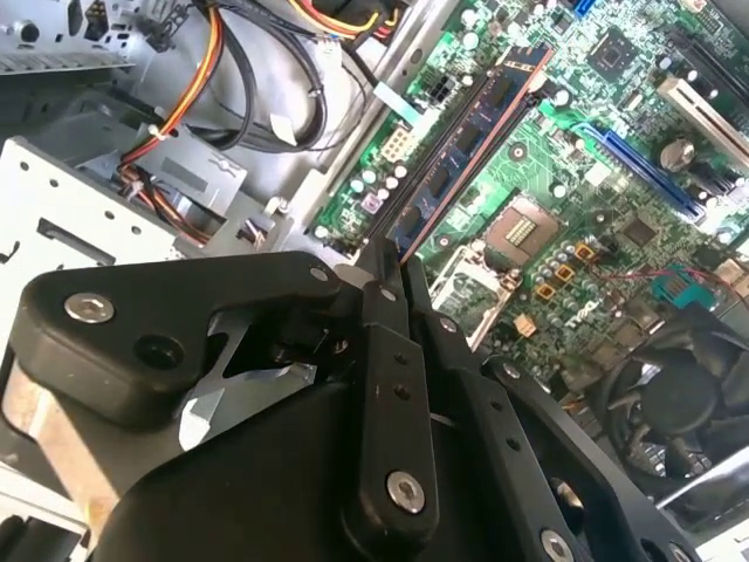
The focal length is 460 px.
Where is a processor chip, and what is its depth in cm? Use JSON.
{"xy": [519, 234], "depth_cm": 31.6}
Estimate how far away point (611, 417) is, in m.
0.287
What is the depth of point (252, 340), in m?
0.102
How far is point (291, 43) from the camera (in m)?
0.260
